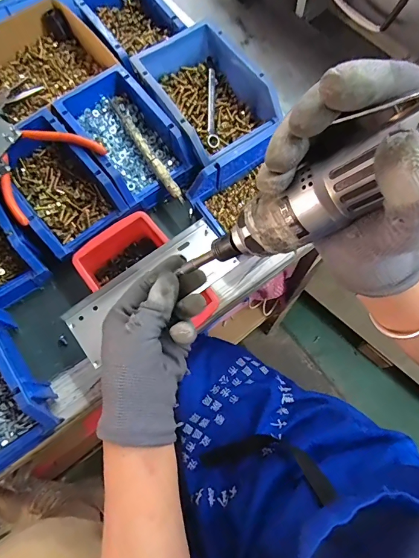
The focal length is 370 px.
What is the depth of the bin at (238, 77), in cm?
47.5
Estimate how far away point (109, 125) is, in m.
0.43
